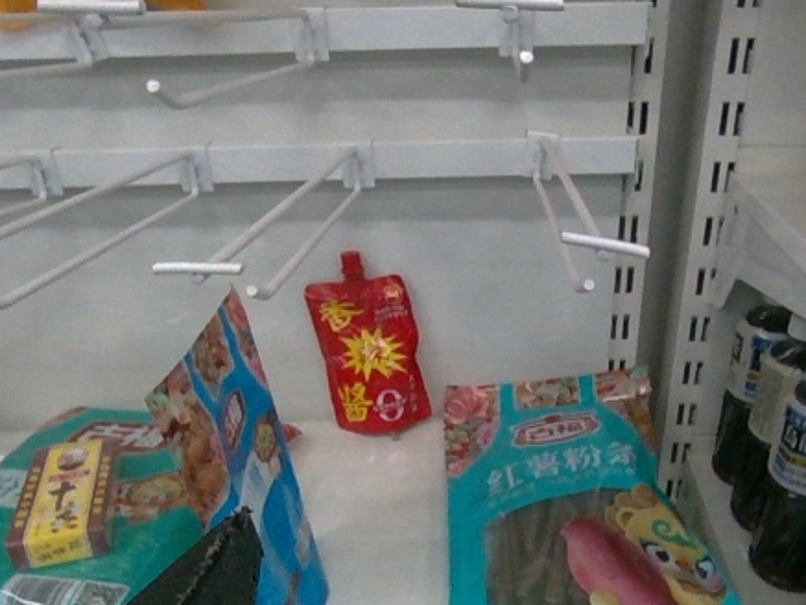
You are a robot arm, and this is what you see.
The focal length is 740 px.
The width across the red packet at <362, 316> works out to 3.5 in.
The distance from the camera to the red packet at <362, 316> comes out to 26.7 in.
